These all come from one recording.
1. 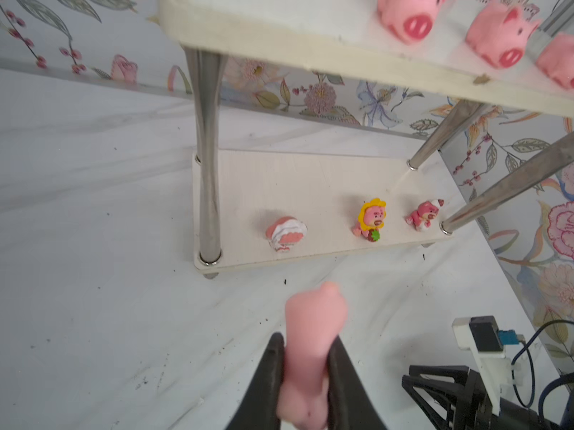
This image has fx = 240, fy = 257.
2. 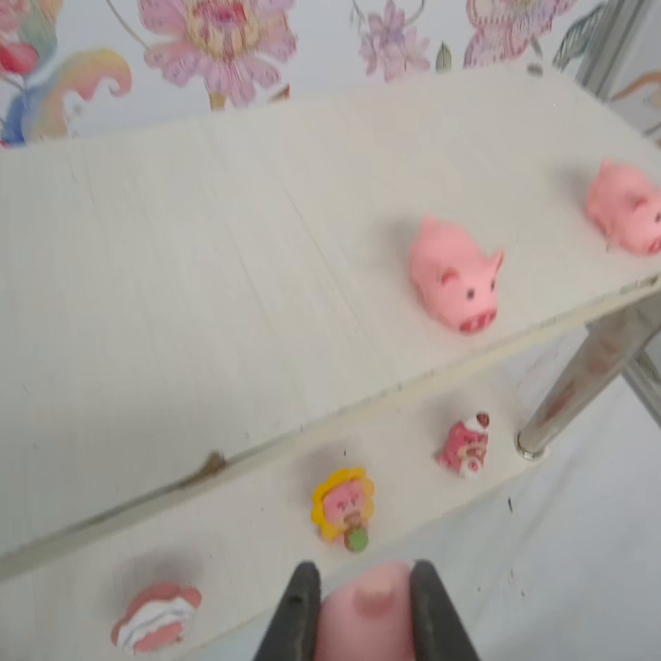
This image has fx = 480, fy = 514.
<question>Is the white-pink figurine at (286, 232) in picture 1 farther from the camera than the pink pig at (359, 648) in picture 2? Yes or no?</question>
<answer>yes</answer>
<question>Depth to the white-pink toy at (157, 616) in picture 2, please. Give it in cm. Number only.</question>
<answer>32.5</answer>
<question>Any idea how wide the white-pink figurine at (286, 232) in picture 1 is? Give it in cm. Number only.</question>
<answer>5.0</answer>
